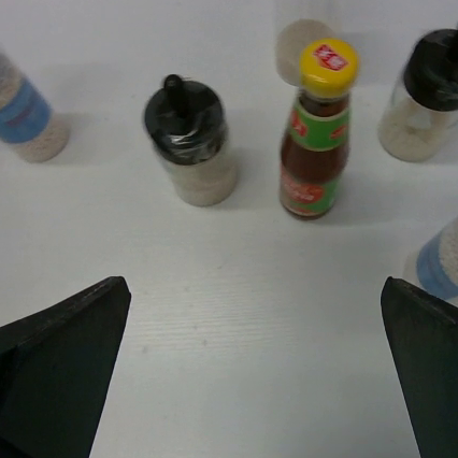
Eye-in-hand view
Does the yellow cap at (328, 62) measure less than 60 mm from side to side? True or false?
True

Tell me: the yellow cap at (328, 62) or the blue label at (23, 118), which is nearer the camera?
The yellow cap

